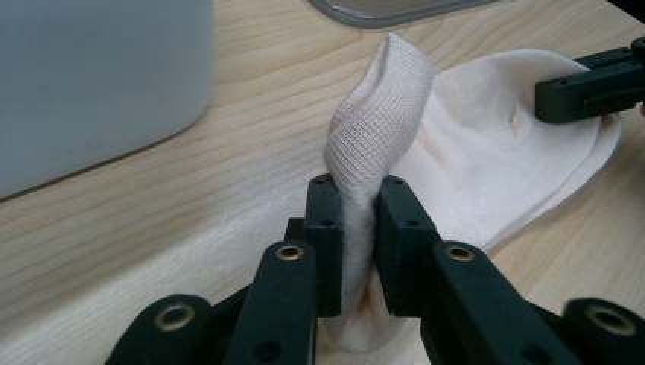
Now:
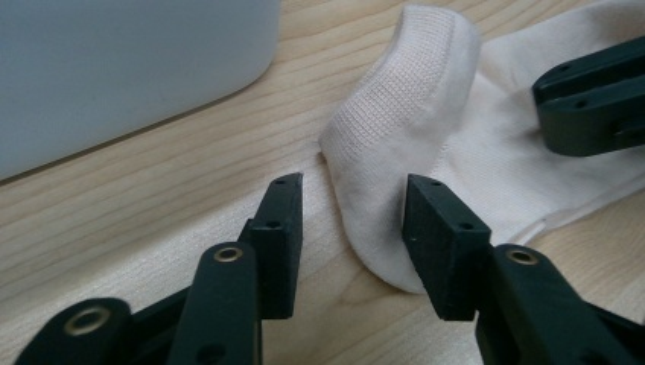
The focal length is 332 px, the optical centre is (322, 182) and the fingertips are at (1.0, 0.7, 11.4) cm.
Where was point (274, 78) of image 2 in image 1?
[209, 122]
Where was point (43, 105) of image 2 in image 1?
out of view
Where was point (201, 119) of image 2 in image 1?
[131, 164]
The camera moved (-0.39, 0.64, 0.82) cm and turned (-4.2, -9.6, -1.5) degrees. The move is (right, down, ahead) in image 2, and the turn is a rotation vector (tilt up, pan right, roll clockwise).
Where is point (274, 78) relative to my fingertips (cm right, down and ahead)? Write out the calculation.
In image 1: (209, 122)
Lens distortion: small
Corrected for the turn = (209, 122) rotated by (4.2, 9.6, 1.5) degrees = (269, 97)
Parallax in y = 97 - 78 = 19 px
Pixels from centre = 97 - 182 = -85 px
Depth = (focal length * move down - pixels from centre * move ahead) / parallax = (332 * 0.64 - (-85) * 0.82) / 19 = (212.48 - (-69.7)) / 19 = 282.18 / 19 = 14.9 cm
Right of the camera = (x - centre x) * depth / focal length = (274 - 322) * 14.9 / 332 = -2.2 cm
Down from the camera = (y - centre y) * depth / focal length = (78 - 182) * 14.9 / 332 = -4.7 cm
Offset = (right, down, depth) - fingertips = (-2.2, -4.7, 14.9) - (1.0, 0.7, 11.4) = (-3.2, -5.4, 3.5) cm
Would the fingertips close on that exact spot? no
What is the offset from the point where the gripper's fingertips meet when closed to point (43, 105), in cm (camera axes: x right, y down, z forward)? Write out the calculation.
In image 1: out of view, so can't triangulate
Depth by eye: about 9.4 cm
Right of the camera = (x - centre x) * depth / focal length = (43 - 322) * 9.4 / 332 = -7.9 cm
Down from the camera = (y - centre y) * depth / focal length = (105 - 182) * 9.4 / 332 = -2.2 cm
Offset = (right, down, depth) - fingertips = (-7.9, -2.2, 9.4) - (1.0, 0.7, 11.4) = (-8.9, -2.9, -2.0) cm
Would the fingertips close on that exact spot? no
